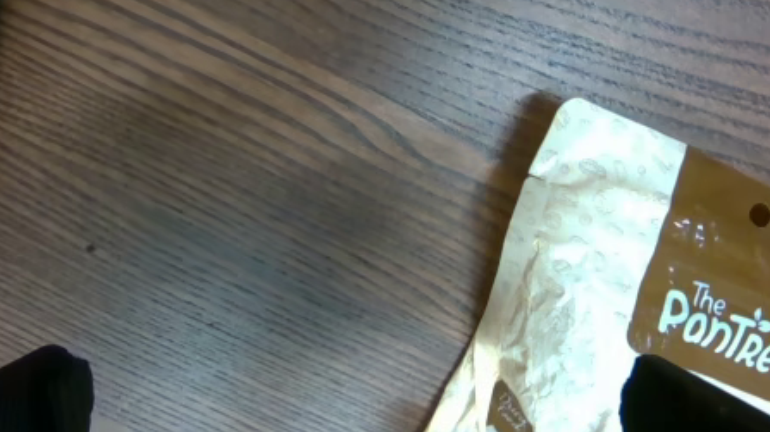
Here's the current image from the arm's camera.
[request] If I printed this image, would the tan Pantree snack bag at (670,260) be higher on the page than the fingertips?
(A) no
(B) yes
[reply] (B) yes
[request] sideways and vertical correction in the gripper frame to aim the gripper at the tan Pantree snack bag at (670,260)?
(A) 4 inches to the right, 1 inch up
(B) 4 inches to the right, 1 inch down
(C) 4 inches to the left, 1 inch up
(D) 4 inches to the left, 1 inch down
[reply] (B) 4 inches to the right, 1 inch down
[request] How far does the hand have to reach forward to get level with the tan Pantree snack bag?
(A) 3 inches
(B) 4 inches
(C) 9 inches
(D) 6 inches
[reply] (A) 3 inches
